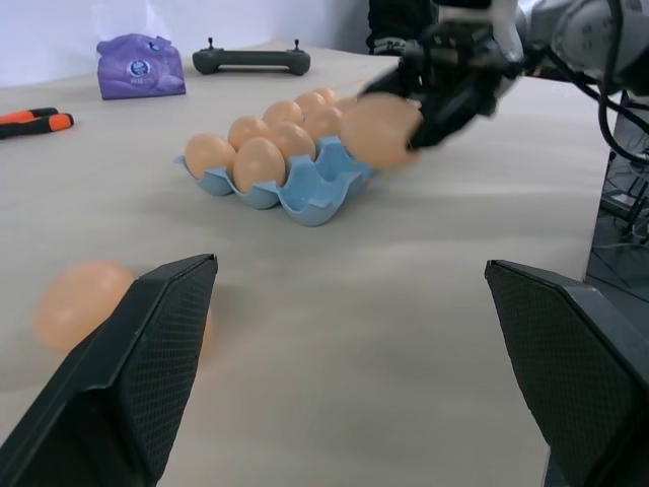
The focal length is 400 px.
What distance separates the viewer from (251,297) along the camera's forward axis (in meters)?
0.224

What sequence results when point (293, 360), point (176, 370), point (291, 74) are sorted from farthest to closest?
point (291, 74)
point (293, 360)
point (176, 370)

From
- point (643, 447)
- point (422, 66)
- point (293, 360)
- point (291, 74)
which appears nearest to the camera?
point (643, 447)

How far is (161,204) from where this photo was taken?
0.316 metres

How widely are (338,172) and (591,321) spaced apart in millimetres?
266

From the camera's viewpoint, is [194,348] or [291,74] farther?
[291,74]

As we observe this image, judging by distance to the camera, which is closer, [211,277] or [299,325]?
[211,277]

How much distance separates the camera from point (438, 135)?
0.695 feet

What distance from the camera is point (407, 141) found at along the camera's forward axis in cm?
21.4

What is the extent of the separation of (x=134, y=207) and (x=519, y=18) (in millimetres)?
308

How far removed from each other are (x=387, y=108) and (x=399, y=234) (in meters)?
0.095

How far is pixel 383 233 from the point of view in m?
0.283

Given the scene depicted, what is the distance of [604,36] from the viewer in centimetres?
26.3

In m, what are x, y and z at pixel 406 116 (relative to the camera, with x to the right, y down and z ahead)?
(0.045, -0.069, 0.215)

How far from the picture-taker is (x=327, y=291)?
230 millimetres

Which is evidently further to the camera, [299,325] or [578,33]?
[578,33]

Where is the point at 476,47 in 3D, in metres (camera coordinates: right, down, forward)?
(0.090, -0.116, 0.231)

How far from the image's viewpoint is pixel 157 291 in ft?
0.239

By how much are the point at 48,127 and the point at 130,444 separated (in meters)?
0.501

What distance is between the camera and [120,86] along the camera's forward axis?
558 millimetres

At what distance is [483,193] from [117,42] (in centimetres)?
54.2

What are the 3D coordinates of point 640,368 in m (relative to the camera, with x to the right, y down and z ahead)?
(0.046, 0.018, 0.057)
